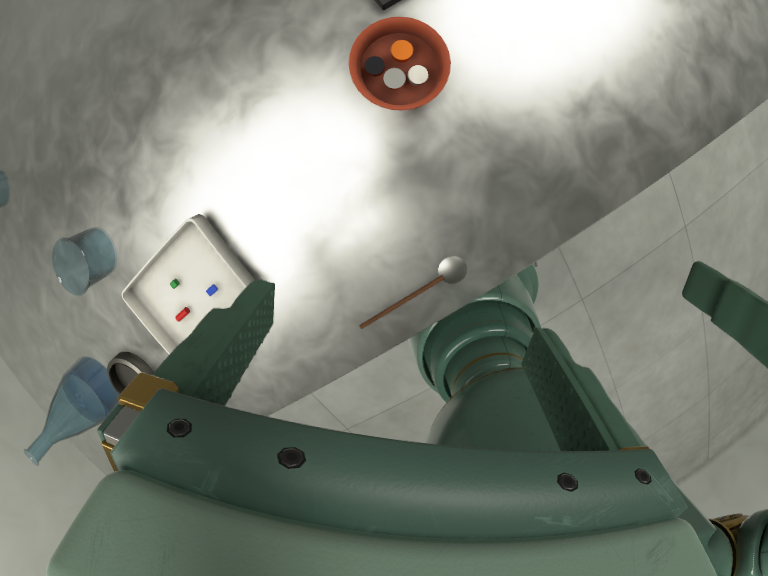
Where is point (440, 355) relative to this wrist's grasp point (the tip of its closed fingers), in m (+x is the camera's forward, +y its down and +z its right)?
(0.605, 0.125, 0.109)

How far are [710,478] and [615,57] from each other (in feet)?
10.14

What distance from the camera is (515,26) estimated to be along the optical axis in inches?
12.22

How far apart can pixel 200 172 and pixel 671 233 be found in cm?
166.2

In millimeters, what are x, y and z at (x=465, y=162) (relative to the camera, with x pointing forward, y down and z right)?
(375, -135, 88)

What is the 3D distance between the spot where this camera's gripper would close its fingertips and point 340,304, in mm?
302

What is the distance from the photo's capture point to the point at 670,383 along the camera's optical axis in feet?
5.00

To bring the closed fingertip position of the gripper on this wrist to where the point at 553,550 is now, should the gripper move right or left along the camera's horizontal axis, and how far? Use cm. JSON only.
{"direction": "right", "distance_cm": 1.7}

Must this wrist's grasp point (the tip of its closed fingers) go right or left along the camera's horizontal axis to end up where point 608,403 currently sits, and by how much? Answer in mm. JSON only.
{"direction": "right", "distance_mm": 65}

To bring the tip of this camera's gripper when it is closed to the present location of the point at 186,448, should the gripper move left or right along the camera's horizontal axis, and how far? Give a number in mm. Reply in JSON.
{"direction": "left", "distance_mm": 42}

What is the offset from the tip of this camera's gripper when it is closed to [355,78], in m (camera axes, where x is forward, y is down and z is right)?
(0.162, -0.217, -0.036)

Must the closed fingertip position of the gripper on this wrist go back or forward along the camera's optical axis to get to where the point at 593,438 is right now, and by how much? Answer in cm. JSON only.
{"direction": "back", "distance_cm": 6.0}

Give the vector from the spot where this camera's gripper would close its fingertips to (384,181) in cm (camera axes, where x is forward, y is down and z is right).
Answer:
(23.5, -13.1, -0.8)

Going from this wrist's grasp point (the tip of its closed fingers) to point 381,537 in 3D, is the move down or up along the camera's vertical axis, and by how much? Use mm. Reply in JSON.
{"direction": "down", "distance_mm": 20}

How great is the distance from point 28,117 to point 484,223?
0.71 m

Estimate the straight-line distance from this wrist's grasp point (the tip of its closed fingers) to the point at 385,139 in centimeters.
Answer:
27.8

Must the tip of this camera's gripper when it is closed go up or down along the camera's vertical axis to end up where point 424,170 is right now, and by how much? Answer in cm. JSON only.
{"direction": "up", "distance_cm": 14.2}

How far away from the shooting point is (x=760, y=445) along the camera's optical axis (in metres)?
1.54

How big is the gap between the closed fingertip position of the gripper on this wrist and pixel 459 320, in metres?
0.64

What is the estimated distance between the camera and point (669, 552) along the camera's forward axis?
38 mm
